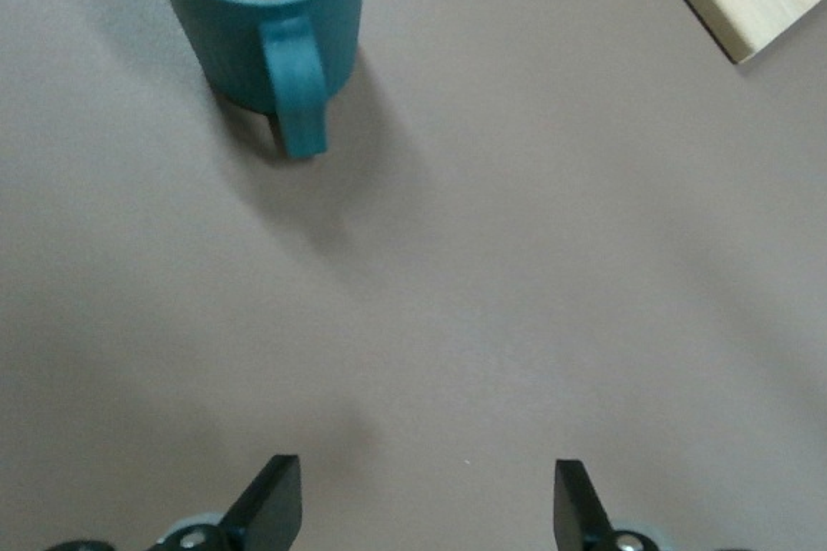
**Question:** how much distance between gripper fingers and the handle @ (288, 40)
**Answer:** 0.158m

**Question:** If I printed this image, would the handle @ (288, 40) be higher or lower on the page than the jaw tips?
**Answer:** higher

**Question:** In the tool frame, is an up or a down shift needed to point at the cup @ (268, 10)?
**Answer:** up

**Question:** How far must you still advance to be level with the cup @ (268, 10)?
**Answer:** 0.033m

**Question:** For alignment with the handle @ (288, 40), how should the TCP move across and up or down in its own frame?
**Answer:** left: 0.050m / up: 0.145m

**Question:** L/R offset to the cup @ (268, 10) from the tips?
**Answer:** left: 0.054m

